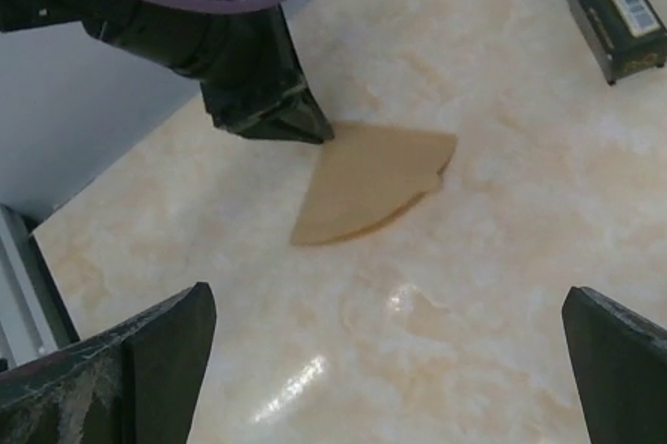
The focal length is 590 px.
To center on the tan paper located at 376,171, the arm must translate left.
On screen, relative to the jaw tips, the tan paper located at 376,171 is higher.
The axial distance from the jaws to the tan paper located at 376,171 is 0.263 metres.
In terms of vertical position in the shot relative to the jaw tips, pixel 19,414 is further down.
